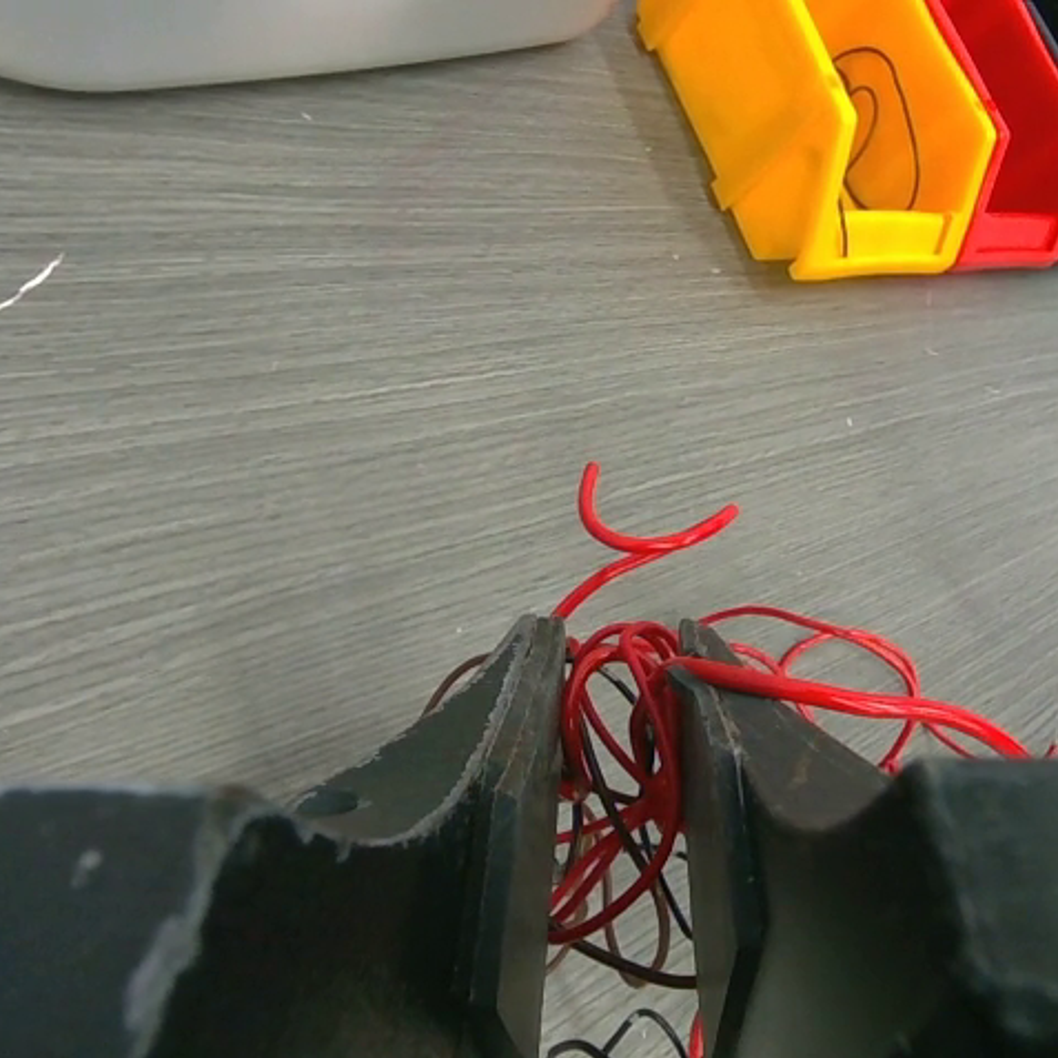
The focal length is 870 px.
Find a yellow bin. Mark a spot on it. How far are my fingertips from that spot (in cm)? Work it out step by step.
Where the fingertips would meet: at (618, 644), depth ≈ 14.9 cm
Yellow bin: at (841, 123), depth ≈ 33.5 cm
Forward = object depth - fingertip depth = 33.5 - 14.9 = 18.6 cm
Right of the fingertips ≈ 8.2 cm
Down from the fingertips ≈ -17.9 cm
Straight-line distance = √(forward² + right² + down²) = √(18.6² + 8.2² + (-17.9)²) = 27.1 cm
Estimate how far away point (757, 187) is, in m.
0.380
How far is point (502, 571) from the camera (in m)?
0.271
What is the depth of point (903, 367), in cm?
43.6
